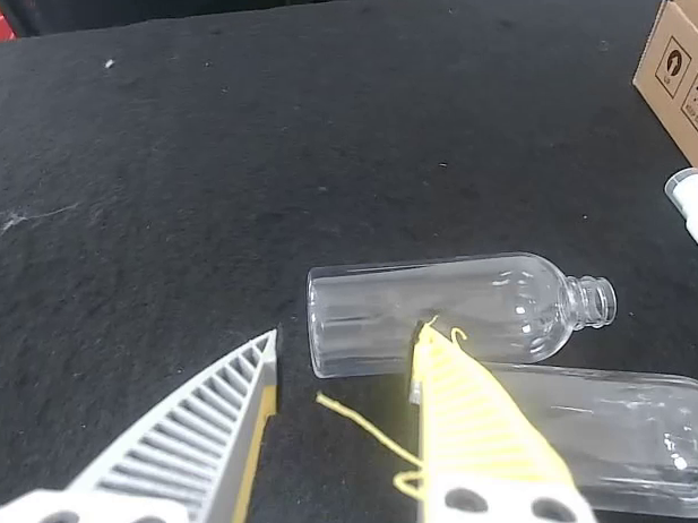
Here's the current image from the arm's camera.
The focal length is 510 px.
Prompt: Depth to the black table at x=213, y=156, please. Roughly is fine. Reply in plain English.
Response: The black table at x=213, y=156 appears at a camera distance of 12 inches.

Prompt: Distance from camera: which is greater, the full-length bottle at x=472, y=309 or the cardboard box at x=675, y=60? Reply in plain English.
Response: Looking at the full-length bottle at x=472, y=309 and the cardboard box at x=675, y=60, the one further back is the cardboard box.

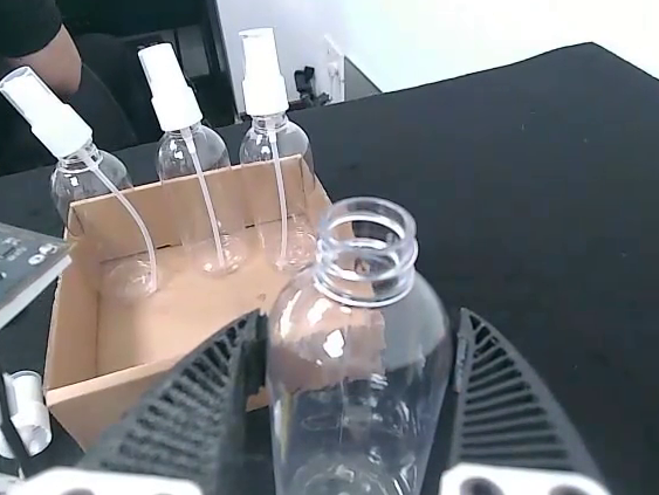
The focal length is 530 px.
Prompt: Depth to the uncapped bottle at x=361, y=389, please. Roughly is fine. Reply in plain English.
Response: The uncapped bottle at x=361, y=389 appears at a camera distance of 5 inches.

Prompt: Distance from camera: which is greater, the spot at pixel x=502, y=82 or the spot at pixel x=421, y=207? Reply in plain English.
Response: Looking at the spot at pixel x=502, y=82 and the spot at pixel x=421, y=207, the one further back is the spot at pixel x=502, y=82.

